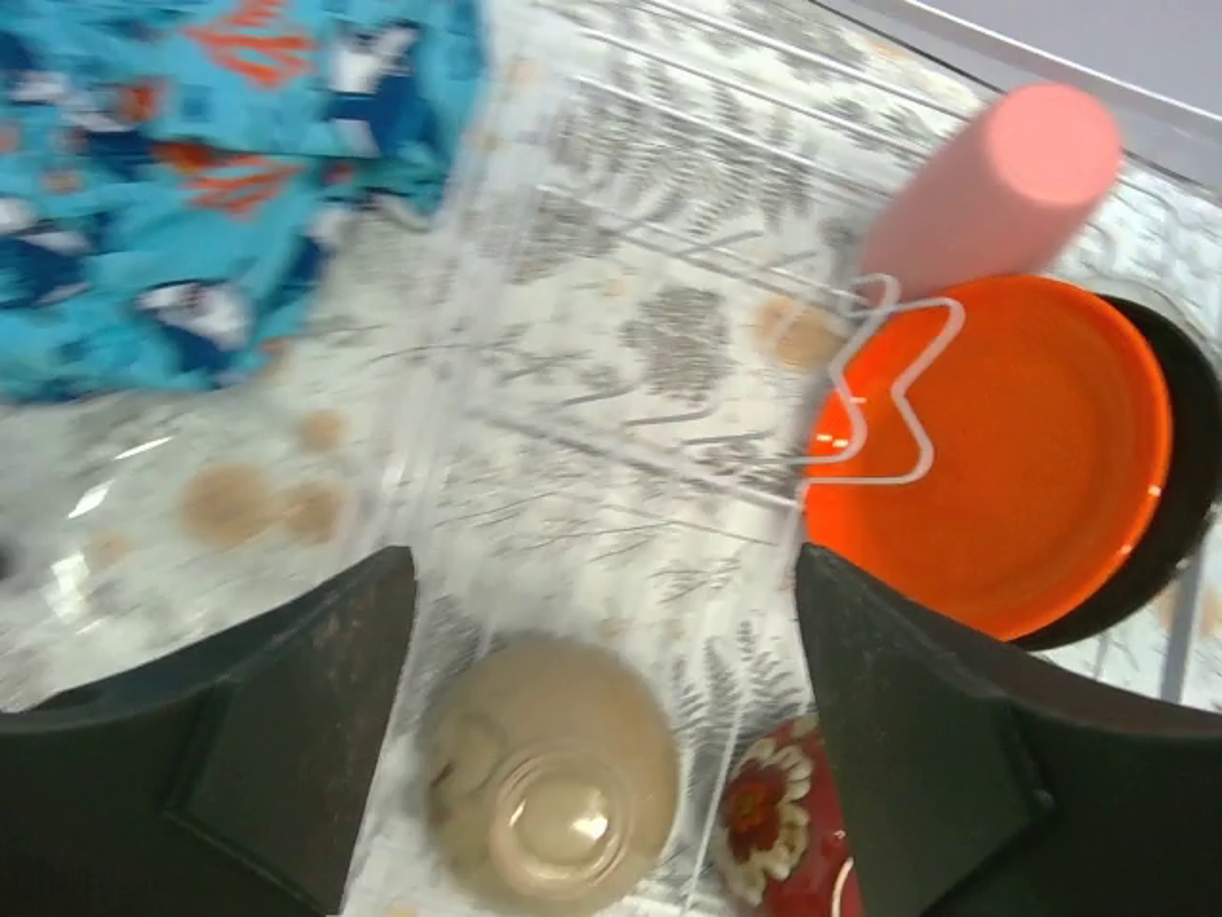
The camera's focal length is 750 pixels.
the pink cup distance from viewpoint ... 10.6 in
more distant of the blue patterned cloth / the glossy round black dish ... the blue patterned cloth
width (the pink cup) ... 2.4 in
